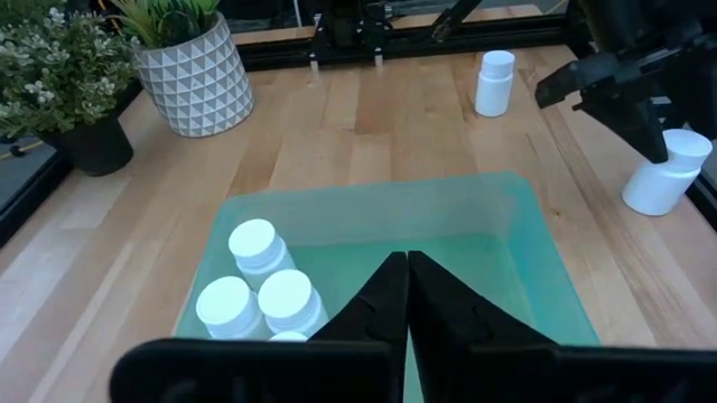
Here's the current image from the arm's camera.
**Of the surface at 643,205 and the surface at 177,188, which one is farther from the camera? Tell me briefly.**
The surface at 177,188 is further.

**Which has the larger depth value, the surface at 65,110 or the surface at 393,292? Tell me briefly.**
My answer is the surface at 65,110.

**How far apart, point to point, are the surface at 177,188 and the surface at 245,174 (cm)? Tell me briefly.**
Close to 8.4 cm.

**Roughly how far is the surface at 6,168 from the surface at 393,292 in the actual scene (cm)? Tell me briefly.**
Roughly 62.8 cm in a straight line.

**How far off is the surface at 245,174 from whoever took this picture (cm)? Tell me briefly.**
Close to 44.5 cm.

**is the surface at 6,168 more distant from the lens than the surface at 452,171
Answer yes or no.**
yes

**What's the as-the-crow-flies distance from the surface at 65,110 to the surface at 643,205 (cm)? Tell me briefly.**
It's about 57.2 cm.

